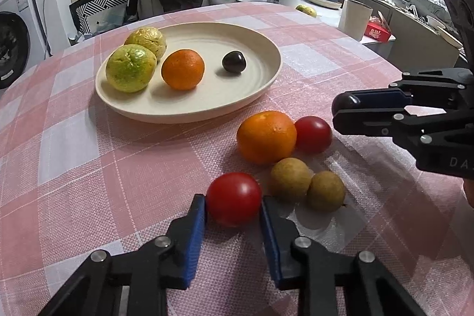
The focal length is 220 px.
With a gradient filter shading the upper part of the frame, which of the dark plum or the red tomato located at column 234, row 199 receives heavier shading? The dark plum.
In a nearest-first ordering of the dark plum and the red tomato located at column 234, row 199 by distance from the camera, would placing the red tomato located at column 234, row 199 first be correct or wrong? Correct.
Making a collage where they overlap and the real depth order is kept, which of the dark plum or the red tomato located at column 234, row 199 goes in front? The red tomato.
